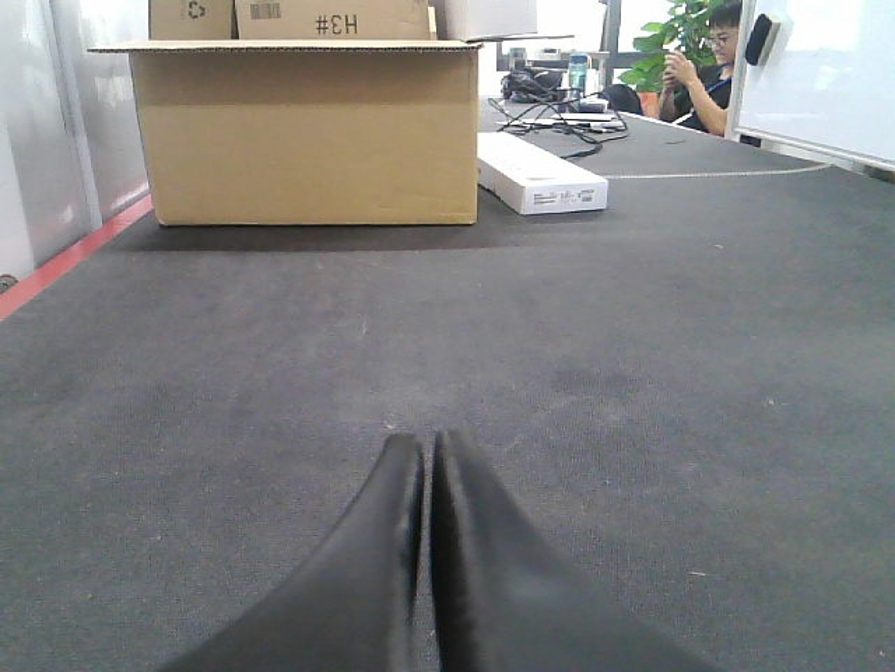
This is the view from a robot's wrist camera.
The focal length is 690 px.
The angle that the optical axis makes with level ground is 24 degrees.
